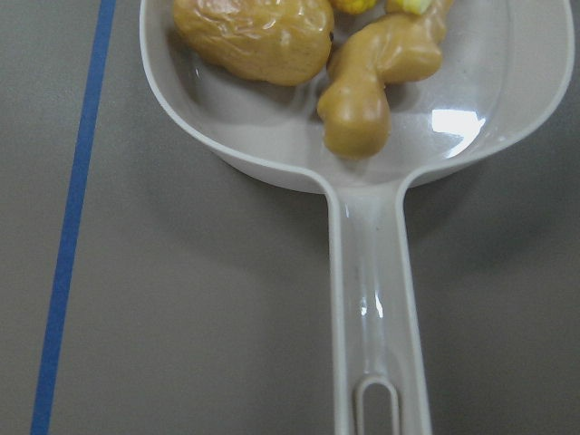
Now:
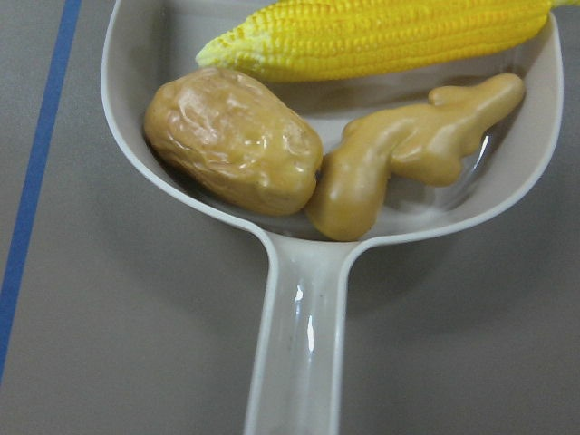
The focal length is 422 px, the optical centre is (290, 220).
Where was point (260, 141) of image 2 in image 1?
moved
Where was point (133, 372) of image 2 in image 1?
[183, 331]
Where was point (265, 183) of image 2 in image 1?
moved
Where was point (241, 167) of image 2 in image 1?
moved
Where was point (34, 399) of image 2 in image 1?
[92, 358]
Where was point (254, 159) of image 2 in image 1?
moved
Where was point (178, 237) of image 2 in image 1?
[219, 206]
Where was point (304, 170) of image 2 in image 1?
moved
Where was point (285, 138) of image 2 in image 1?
moved
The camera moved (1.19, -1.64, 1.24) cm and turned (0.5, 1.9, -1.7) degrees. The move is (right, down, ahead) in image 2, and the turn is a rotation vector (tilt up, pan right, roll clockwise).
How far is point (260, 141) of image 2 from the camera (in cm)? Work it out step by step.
Same point in image 1: it moved, so can't triangulate
Depth by eye ≈ 18.6 cm
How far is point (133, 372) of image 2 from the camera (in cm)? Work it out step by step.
Same point in image 1: (183, 331)
Lens distortion: small
Without the rotation = (183, 331) rotated by (-0.5, -1.9, 1.7) degrees = (164, 333)
Shift in y = 333 - 372 = -39 px
Pixels from centre = 333 - 220 = 113 px
Depth = (focal length * move down - pixels from centre * move ahead) / shift = (422 * (-1.64) - 113 * 1.24) / (-39) = (-692.08 - 140.12) / (-39) = -832.2 / (-39) = 21.3 cm
